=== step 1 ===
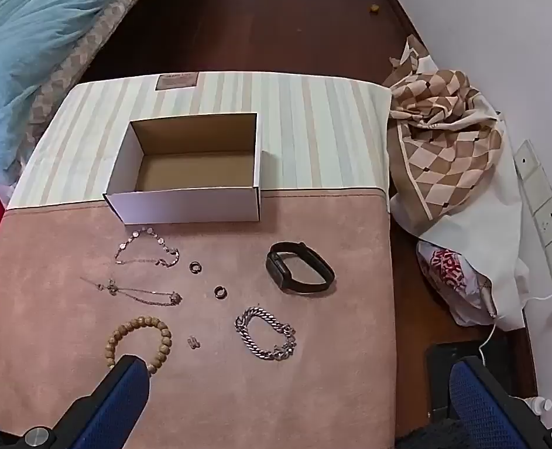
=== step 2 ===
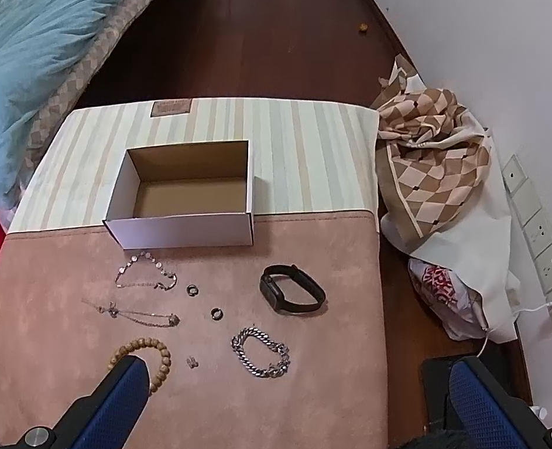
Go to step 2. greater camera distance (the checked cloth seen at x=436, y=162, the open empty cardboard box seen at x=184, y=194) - The checked cloth
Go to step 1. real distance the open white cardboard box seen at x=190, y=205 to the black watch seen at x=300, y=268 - 145 mm
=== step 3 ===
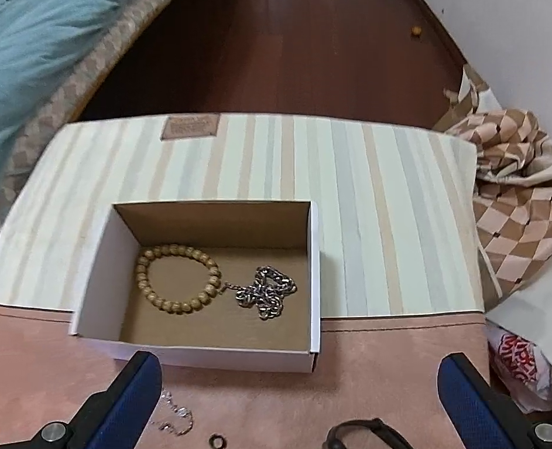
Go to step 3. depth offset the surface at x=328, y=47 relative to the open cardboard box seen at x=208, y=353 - 1174 mm
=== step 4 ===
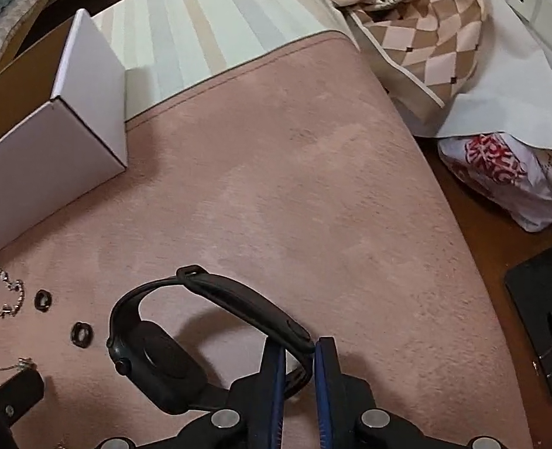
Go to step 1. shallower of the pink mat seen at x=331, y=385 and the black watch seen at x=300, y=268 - The pink mat
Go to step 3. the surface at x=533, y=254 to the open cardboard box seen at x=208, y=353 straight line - 635 mm
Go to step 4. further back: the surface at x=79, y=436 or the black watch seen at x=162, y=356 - The surface at x=79, y=436
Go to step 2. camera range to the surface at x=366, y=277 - 435 mm
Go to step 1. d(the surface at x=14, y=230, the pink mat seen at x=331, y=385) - 493 mm
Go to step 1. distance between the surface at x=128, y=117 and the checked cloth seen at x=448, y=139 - 741 mm
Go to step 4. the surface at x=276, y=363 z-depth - 102 mm
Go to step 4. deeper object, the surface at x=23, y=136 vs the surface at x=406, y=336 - The surface at x=23, y=136
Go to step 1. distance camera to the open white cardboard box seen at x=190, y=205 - 405 mm
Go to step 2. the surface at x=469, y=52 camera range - 932 mm
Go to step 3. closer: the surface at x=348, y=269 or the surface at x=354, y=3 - The surface at x=348, y=269
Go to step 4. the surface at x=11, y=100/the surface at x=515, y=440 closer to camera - The surface at x=515, y=440
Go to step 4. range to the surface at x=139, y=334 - 123 mm
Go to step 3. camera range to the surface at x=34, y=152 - 518 mm
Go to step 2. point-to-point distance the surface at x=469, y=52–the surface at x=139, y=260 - 1095 mm
